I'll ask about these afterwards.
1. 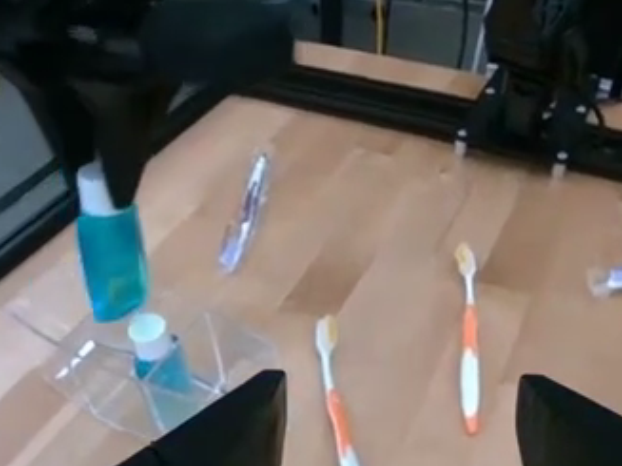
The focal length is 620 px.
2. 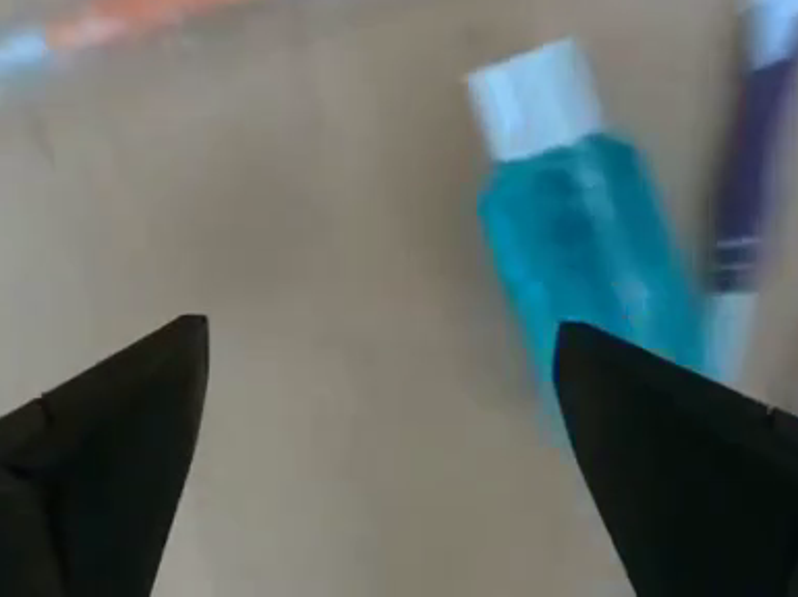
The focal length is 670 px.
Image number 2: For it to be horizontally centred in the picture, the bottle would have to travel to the left.
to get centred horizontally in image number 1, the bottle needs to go right.
